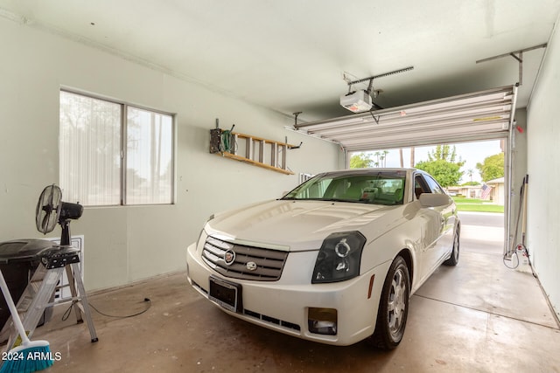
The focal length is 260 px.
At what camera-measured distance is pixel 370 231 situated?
1.61 metres

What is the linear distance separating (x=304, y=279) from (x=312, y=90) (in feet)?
11.2

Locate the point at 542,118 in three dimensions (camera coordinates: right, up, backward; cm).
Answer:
(324, 84, -319)

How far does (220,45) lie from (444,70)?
2.82 meters

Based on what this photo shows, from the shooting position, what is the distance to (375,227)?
166 cm

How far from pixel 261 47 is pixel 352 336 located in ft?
9.36

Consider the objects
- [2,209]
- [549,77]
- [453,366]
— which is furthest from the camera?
[549,77]

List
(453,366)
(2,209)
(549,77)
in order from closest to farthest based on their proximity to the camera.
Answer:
(453,366) < (2,209) < (549,77)

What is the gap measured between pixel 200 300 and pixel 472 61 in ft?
13.5

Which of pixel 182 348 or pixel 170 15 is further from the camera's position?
pixel 170 15

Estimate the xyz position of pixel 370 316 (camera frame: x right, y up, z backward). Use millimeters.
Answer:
(528, -760, -1509)

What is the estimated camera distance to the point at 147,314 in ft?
7.70

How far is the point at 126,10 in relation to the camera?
230cm

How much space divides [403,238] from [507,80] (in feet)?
11.5

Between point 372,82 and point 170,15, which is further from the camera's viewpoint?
point 372,82

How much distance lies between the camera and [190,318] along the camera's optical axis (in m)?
2.25

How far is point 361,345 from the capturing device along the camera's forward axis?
1.82 m

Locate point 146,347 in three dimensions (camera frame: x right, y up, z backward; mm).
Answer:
(-945, -1141, -1833)

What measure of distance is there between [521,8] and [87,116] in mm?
4314

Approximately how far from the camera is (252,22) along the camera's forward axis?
96.3 inches

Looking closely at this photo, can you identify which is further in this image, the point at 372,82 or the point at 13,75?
the point at 372,82

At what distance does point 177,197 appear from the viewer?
11.9ft

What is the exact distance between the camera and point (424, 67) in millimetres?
3285
